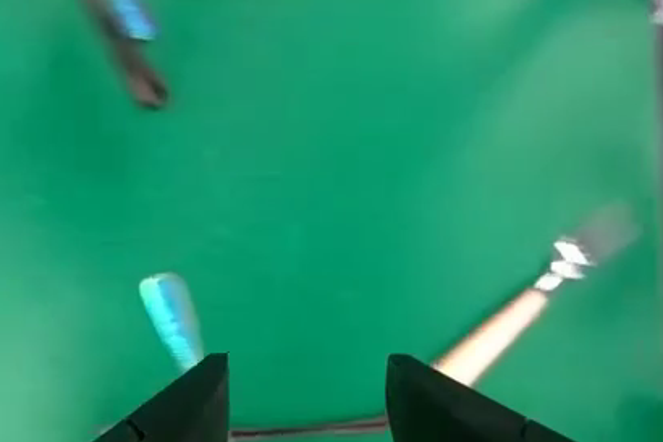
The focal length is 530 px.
If you widened the canvas to add room next to the thin dark fork at (356, 426) on the side away from the blue-iridescent fork at (172, 321), which edge would you extend, right or left?
Options: left | right
Answer: right
Suppose a gust pushed the thin dark fork at (356, 426) rightward in the camera's view. Would that bring it nearer to the blue-iridescent fork at (172, 321) side to side?
Options: no | yes
Answer: no
If y grows downward from the top of the photo, does the blue-iridescent fork at (172, 321) have a smaller y than the thin dark fork at (356, 426)?
Options: no | yes
Answer: yes
